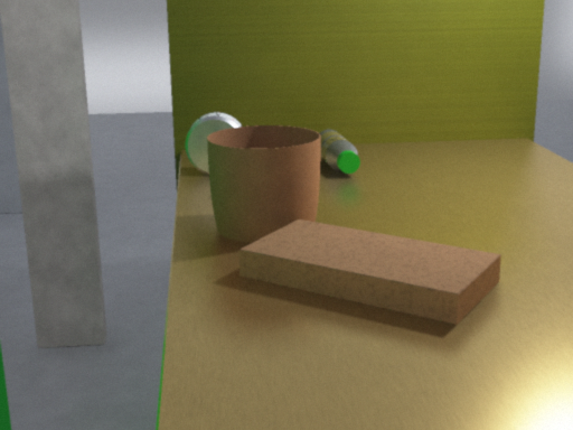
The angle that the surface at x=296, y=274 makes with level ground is 90 deg.
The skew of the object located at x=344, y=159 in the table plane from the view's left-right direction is 80 deg.
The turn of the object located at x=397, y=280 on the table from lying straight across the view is 32 deg.
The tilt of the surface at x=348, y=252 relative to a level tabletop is 0 deg.
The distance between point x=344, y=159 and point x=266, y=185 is 29.2 centimetres.
